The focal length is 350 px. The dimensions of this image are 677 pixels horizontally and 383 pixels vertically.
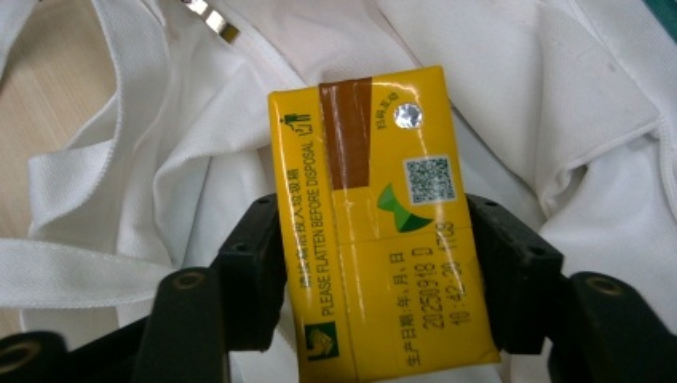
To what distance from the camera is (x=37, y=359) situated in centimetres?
5.0

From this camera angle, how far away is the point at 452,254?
0.072 m

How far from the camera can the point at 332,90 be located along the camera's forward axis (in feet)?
0.249

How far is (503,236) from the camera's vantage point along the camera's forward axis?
0.071 metres

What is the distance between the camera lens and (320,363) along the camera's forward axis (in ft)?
0.235

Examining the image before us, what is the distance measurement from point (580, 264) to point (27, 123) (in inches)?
10.63

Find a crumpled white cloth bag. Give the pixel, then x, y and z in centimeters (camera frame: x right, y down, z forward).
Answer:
(558, 120), at (9.0, -2.9, 14.0)

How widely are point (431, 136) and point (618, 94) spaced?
0.110m

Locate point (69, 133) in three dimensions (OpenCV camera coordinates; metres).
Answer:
(-0.139, -0.030, 0.178)

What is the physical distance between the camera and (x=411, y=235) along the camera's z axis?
0.234 feet

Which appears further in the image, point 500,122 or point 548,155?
point 500,122

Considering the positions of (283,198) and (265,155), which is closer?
(283,198)

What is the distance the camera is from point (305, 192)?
0.073 metres

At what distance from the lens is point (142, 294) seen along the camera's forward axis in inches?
4.89

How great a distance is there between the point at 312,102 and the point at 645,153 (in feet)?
0.482

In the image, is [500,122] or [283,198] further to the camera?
[500,122]

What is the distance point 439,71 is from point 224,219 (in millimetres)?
127

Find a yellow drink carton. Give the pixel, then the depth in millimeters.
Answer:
[384,198], 72 millimeters

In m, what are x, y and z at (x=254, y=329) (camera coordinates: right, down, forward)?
(-0.017, 0.028, 0.071)
